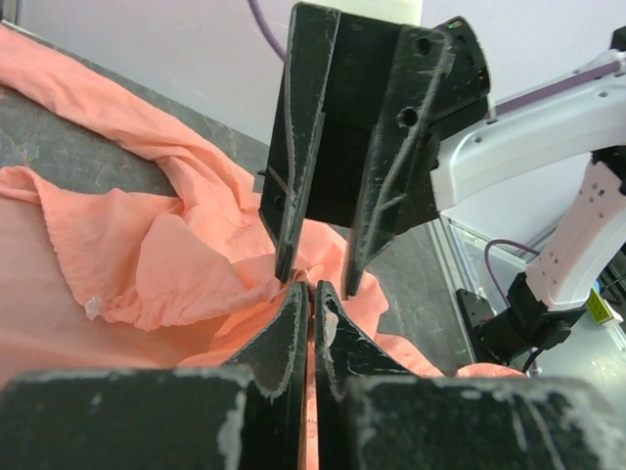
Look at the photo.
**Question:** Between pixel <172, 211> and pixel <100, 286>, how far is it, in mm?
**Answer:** Best guess: 109 millimetres.

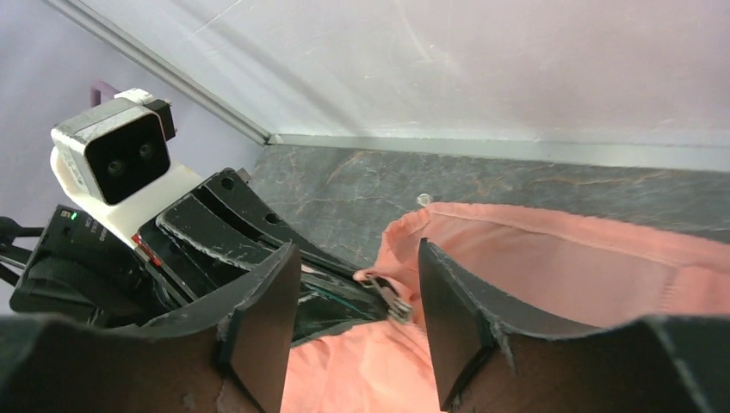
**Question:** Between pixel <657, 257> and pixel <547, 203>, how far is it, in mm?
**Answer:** Best guess: 88 millimetres.

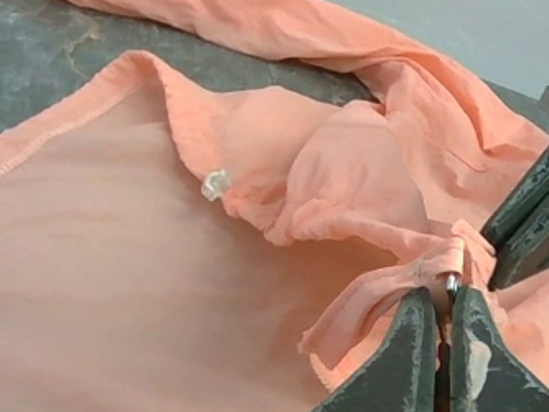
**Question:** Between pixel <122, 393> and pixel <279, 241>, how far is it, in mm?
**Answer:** Best guess: 107 millimetres.

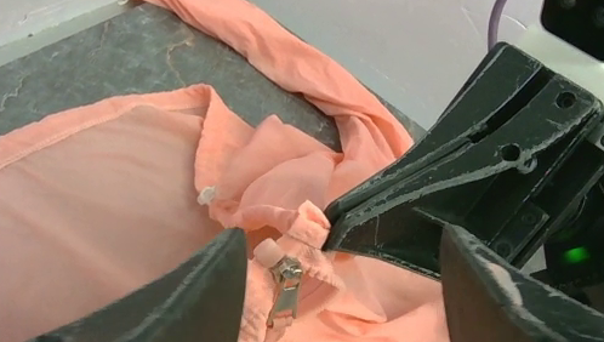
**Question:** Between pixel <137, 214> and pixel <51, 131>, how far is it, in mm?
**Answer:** Best guess: 88 millimetres.

